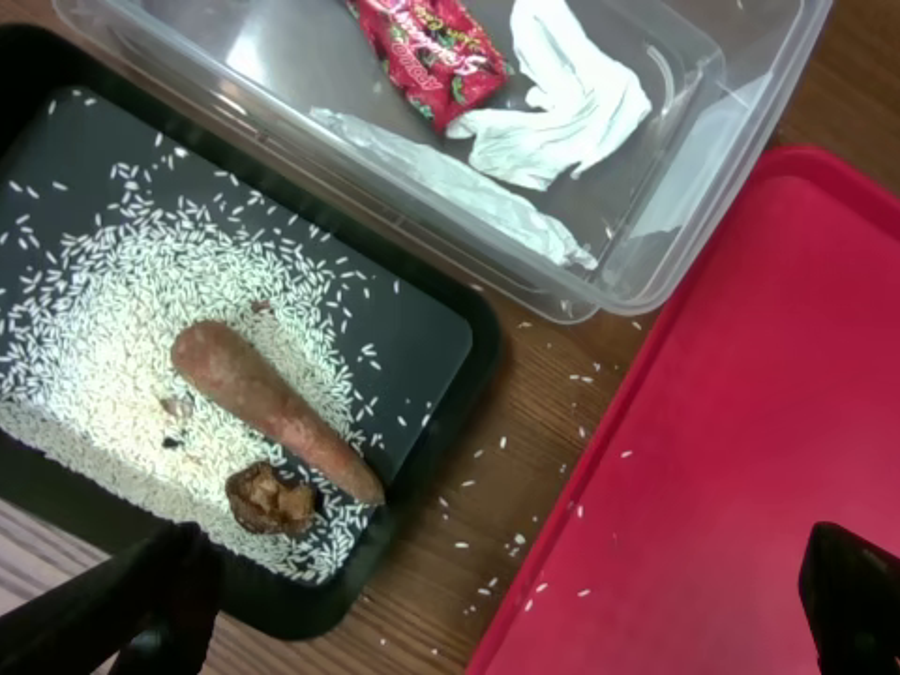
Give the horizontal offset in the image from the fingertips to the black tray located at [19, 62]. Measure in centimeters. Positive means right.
-23.6

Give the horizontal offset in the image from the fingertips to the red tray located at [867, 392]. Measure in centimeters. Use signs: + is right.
21.5

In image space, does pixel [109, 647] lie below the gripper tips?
yes

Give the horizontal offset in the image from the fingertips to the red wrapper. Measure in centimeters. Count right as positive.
-4.1

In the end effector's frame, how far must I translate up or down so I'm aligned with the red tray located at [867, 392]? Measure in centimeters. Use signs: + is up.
-11.8

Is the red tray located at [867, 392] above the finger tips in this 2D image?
yes

